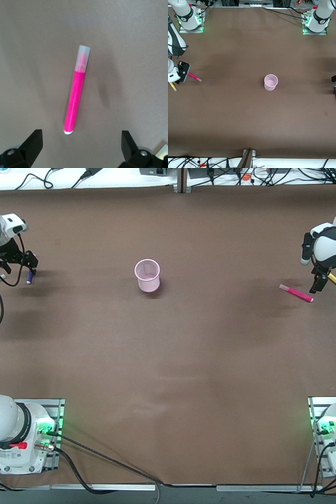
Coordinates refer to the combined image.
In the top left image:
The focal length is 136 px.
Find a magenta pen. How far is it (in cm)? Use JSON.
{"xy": [76, 91], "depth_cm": 19.4}
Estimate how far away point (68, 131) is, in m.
0.20
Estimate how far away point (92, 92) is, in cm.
20.0
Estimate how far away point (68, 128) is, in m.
0.20
